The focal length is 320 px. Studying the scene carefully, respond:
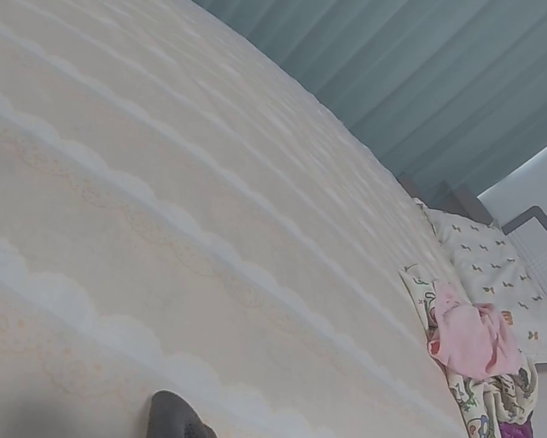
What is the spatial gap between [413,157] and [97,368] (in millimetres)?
1767

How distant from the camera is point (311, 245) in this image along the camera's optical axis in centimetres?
27.1

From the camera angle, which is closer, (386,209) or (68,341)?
(68,341)

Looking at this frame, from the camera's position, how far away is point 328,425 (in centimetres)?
15.3

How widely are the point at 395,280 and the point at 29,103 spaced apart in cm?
41.4

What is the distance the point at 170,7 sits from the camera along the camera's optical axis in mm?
594

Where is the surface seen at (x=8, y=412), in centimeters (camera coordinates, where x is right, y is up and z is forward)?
(-6.8, -5.0, 5.6)

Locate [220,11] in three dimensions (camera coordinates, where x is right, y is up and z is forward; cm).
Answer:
(-15.9, 85.2, 126.0)

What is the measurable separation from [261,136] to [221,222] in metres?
0.193

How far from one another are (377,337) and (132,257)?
0.219 meters

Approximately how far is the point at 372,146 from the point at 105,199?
1.607 m

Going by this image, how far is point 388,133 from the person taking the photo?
1572 millimetres

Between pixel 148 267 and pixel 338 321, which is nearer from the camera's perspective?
pixel 148 267

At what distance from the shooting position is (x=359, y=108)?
150.1 cm

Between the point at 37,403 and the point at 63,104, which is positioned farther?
the point at 63,104

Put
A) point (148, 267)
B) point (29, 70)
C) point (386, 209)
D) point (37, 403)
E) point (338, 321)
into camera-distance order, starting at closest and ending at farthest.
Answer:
1. point (37, 403)
2. point (148, 267)
3. point (29, 70)
4. point (338, 321)
5. point (386, 209)

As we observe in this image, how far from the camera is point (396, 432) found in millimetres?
205

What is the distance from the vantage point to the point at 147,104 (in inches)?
8.86

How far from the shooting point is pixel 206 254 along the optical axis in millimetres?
163

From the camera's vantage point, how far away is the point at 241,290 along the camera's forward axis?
0.546 feet

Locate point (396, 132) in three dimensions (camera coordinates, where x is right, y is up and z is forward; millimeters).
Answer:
(577, 409, 1569)

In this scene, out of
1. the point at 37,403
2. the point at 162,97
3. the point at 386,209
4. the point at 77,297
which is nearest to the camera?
the point at 37,403

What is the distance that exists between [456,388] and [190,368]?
15.14 inches
